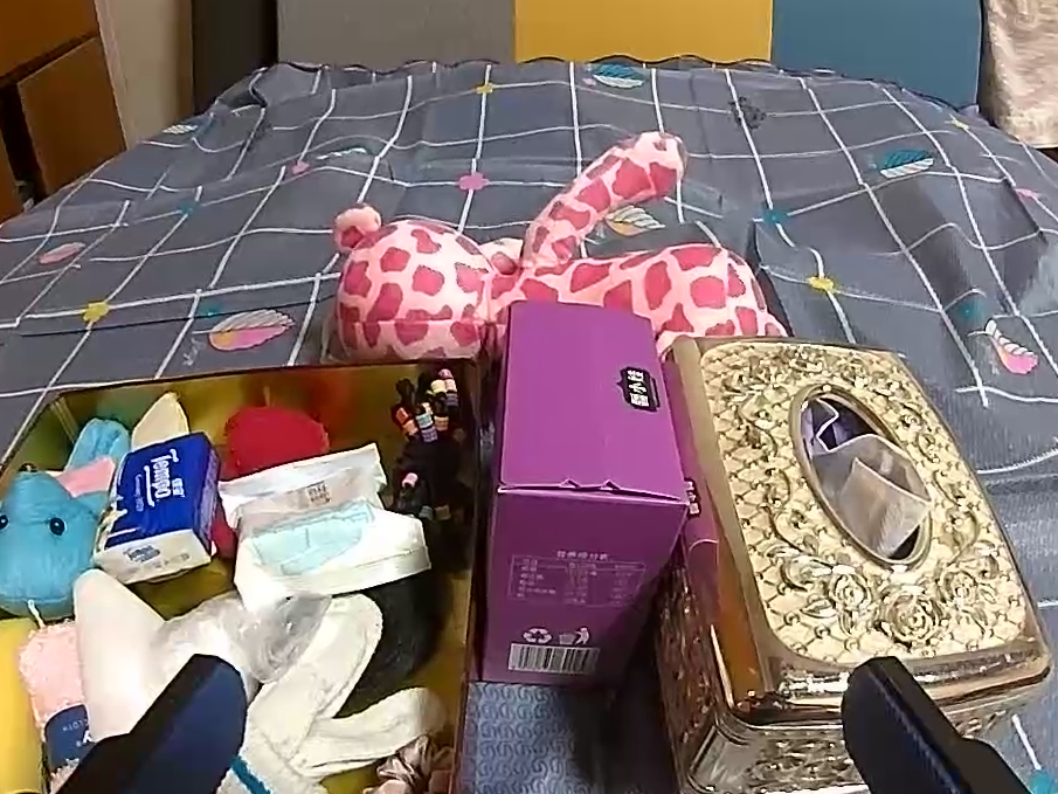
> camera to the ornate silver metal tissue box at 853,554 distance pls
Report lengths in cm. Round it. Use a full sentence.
The distance between the lens and the ornate silver metal tissue box at 853,554 is 20 cm.
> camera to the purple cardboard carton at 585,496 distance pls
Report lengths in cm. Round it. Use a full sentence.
The distance between the lens and the purple cardboard carton at 585,496 is 21 cm.
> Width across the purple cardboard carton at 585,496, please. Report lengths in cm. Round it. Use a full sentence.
The true width of the purple cardboard carton at 585,496 is 6 cm.
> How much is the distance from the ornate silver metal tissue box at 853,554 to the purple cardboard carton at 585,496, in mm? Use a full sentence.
Measured in 3D, the distance from the ornate silver metal tissue box at 853,554 to the purple cardboard carton at 585,496 is 85 mm.
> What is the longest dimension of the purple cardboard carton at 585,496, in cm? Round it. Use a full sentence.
The true length of the purple cardboard carton at 585,496, not its pixel size, is 15 cm.
